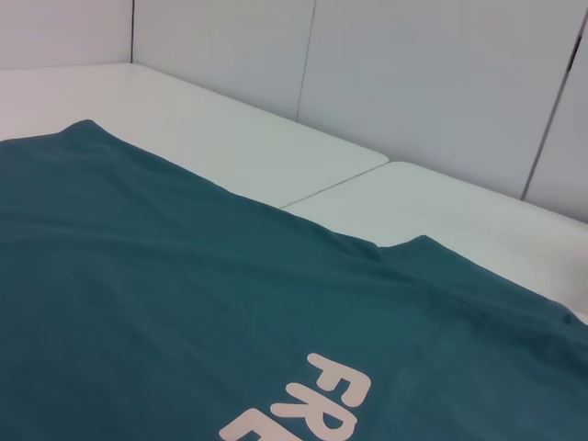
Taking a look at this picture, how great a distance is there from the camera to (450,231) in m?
0.639

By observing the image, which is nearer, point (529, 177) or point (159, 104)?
point (529, 177)

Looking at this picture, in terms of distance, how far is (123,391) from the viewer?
334 millimetres

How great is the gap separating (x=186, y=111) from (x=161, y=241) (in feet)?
1.443

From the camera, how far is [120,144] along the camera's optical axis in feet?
2.272

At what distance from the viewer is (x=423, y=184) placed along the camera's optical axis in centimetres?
77.3

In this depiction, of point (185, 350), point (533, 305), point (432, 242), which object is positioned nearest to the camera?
point (185, 350)

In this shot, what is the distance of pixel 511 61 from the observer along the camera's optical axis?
0.751 metres

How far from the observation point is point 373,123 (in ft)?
2.900

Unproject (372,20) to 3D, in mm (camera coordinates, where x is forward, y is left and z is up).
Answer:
(841, -126, 305)

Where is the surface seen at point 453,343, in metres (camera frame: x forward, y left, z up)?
(0.434, -0.127, -0.092)

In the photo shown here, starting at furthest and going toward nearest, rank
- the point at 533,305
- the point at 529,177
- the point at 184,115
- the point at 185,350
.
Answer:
the point at 184,115 > the point at 529,177 > the point at 533,305 > the point at 185,350

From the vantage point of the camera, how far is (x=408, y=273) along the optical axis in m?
0.508

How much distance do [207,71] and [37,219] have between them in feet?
1.995

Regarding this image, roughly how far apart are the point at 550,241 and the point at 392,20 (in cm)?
39.0

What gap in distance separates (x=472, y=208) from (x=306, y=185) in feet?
0.706

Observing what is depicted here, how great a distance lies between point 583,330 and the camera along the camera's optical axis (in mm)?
471

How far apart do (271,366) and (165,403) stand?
7.6 cm

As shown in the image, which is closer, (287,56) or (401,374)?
(401,374)

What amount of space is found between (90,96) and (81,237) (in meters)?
0.465

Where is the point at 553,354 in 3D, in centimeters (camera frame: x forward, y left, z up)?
(43.6, -20.4, -10.0)

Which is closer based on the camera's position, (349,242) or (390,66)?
(349,242)

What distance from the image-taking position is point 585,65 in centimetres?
70.5
